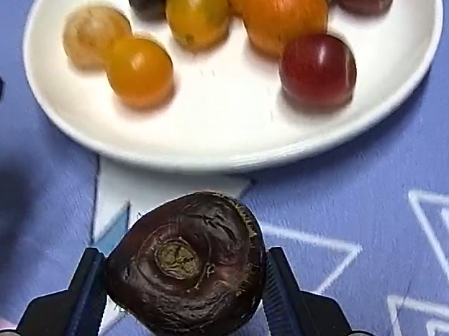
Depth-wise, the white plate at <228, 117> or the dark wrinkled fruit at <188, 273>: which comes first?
dark wrinkled fruit
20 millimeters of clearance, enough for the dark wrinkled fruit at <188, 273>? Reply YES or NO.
NO
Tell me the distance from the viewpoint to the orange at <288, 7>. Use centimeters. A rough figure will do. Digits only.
21
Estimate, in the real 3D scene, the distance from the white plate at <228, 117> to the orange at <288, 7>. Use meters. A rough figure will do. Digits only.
0.07
